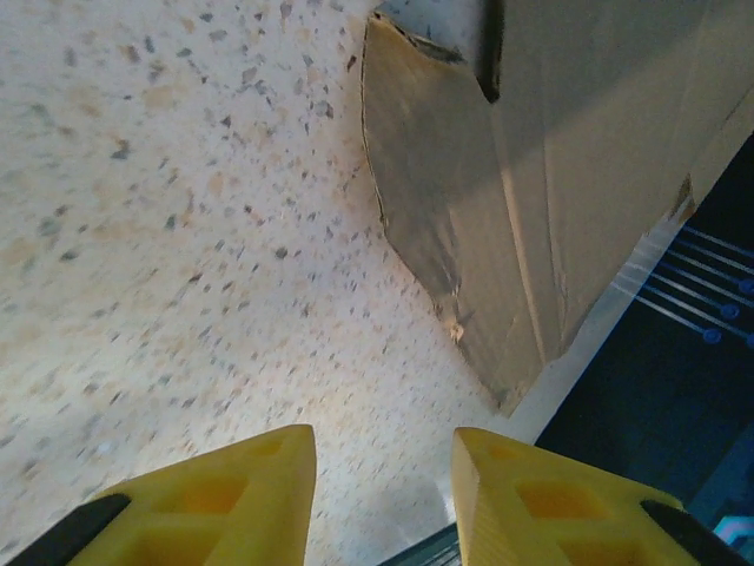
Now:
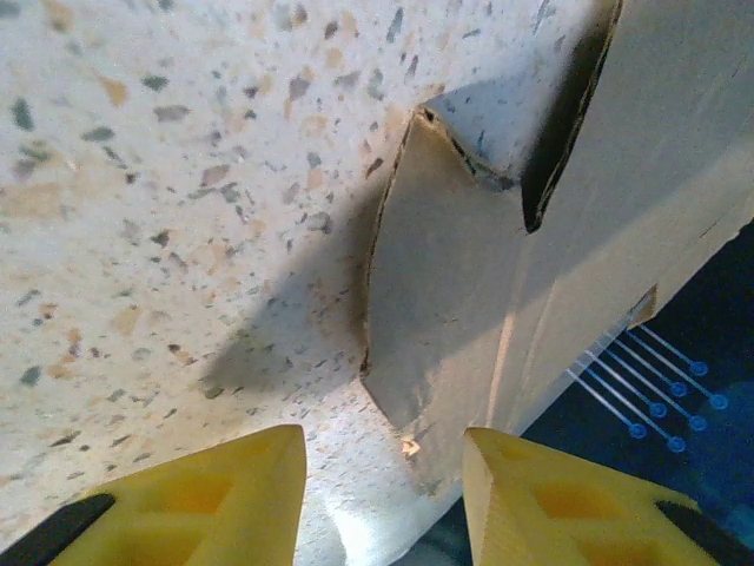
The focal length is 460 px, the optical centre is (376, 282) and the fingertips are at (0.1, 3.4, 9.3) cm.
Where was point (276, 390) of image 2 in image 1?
[325, 258]
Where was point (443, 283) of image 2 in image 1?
[431, 151]
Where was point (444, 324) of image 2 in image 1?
[444, 191]
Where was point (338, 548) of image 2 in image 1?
[428, 459]
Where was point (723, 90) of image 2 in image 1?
out of view
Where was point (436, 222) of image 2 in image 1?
[406, 98]
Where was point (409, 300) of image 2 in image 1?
[406, 168]
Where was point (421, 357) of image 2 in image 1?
[434, 225]
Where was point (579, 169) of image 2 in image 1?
[518, 42]
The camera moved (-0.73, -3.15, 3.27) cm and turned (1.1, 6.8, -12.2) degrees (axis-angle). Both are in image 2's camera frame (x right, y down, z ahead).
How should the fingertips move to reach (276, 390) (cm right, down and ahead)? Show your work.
In image 1: (325, 258)
Lens distortion: small
Without the rotation = (325, 258) rotated by (-1.1, -6.8, 12.2) degrees = (275, 250)
Shift in y = 250 - 390 = -140 px
Pixels from centre = 250 - 282 = -32 px
Depth = (focal length · move down - pixels from centre · move ahead) / shift = (460 · (-3.15) - (-32) · 3.27) / (-140) = (-1449 - (-104.64)) / (-140) = -1344.36 / (-140) = 9.6 cm
Right of the camera = (x - centre x) · depth / focal length = (276 - 376) · 9.6 / 460 = -2.1 cm
Down from the camera = (y - centre y) · depth / focal length = (390 - 282) · 9.6 / 460 = 2.3 cm
Offset = (right, down, depth) - fingertips = (-2.1, 2.3, 9.6) - (0.1, 3.4, 9.3) = (-2.2, -1.1, 0.3) cm
Would the fingertips close on that exact spot? maybe
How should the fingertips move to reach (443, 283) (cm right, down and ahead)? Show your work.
In image 1: (431, 151)
Lens distortion: small
Without the rotation = (431, 151) rotated by (-1.1, -6.8, 12.2) degrees = (401, 170)
Shift in y = 170 - 283 = -113 px
Pixels from centre = 170 - 282 = -112 px
Depth = (focal length · move down - pixels from centre · move ahead) / shift = (460 · (-3.15) - (-112) · 3.27) / (-113) = (-1449 - (-366.24)) / (-113) = -1082.76 / (-113) = 9.6 cm
Right of the camera = (x - centre x) · depth / focal length = (443 - 376) · 9.6 / 460 = 1.4 cm
Down from the camera = (y - centre y) · depth / focal length = (283 - 282) · 9.6 / 460 = 0.0 cm
Offset = (right, down, depth) - fingertips = (1.4, 0.0, 9.6) - (0.1, 3.4, 9.3) = (1.3, -3.4, 0.3) cm
Would the fingertips close on that exact spot? no
